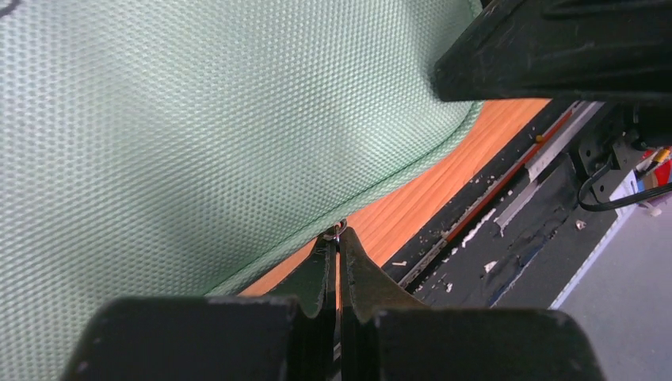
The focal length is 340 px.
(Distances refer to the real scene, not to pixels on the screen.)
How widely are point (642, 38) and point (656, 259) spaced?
41.4 centimetres

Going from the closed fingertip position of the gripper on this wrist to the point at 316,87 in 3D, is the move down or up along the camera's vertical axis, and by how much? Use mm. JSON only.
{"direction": "up", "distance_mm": 52}

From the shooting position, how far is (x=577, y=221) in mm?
306

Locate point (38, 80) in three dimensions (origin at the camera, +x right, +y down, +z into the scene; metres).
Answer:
(-0.079, -0.029, 0.088)

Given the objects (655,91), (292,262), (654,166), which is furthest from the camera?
(654,166)

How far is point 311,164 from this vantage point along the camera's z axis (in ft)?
0.37

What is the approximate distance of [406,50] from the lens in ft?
0.40

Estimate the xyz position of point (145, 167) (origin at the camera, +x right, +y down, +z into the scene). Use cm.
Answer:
(-5.6, -0.7, 9.7)

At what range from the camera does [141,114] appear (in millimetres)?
96

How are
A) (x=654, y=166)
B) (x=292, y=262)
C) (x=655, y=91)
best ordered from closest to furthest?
(x=655, y=91) → (x=292, y=262) → (x=654, y=166)

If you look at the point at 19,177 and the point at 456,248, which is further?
the point at 456,248

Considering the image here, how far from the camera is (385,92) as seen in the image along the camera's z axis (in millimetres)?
119

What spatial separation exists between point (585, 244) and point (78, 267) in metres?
0.38

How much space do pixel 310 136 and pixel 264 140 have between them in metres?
0.01

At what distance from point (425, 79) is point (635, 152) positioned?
0.33 m

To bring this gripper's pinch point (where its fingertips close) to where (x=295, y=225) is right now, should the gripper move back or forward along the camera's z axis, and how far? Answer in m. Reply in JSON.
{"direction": "back", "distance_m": 0.037}

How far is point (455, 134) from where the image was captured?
0.13m

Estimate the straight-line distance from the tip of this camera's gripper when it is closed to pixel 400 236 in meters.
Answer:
0.10

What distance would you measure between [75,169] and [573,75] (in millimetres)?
141

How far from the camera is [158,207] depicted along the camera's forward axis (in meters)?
0.10

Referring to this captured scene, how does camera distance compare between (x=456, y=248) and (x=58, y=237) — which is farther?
(x=456, y=248)

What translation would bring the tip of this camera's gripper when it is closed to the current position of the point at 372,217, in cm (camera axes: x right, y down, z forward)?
(2.1, -0.2, 7.6)

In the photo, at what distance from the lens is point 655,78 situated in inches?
3.47

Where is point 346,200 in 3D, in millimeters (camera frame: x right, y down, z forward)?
(2, 2, 119)

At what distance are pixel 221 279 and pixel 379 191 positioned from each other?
0.06 m

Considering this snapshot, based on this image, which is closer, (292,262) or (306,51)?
(306,51)

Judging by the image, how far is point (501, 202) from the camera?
275mm
